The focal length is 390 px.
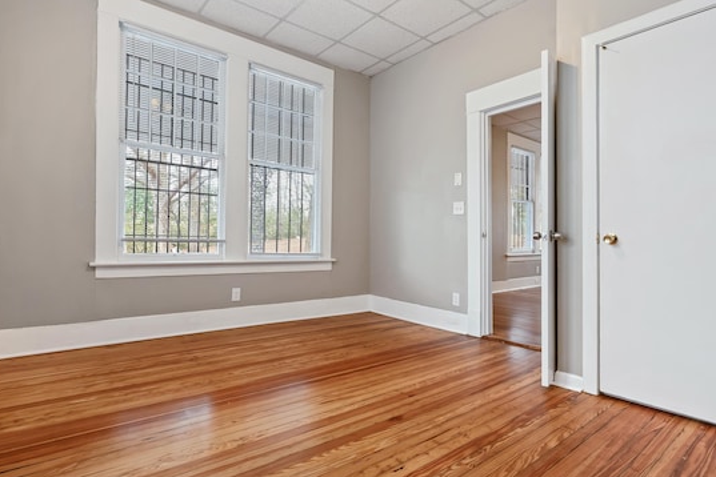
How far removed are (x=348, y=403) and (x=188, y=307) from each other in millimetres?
2132

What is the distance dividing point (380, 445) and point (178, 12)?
3.80 meters

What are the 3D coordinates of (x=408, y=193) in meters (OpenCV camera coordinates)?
(0.57, -0.50, 4.25)

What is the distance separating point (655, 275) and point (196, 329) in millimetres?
3494

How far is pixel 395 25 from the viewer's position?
11.8 ft

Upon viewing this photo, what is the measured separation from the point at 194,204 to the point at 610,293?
337 centimetres

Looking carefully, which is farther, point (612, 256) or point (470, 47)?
point (470, 47)

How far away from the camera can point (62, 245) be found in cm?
302

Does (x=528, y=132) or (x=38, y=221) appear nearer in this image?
(x=38, y=221)

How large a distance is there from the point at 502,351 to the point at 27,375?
10.6ft

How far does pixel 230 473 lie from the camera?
1446mm

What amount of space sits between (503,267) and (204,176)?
191 inches

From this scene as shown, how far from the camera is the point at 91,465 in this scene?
151 centimetres

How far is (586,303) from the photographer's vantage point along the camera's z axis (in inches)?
85.9

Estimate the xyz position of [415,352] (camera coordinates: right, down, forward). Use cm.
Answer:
(45, 88, 300)

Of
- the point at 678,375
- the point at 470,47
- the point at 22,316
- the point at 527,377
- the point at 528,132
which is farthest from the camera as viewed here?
the point at 528,132

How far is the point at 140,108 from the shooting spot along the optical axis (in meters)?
3.37

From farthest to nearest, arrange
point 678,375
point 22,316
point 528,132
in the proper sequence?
point 528,132 > point 22,316 > point 678,375

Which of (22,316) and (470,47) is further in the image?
(470,47)

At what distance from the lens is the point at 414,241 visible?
4188 millimetres

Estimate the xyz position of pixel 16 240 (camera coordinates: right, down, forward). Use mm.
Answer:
(-2419, 11, 2864)

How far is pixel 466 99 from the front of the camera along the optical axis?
3.60 metres

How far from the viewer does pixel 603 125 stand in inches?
83.7
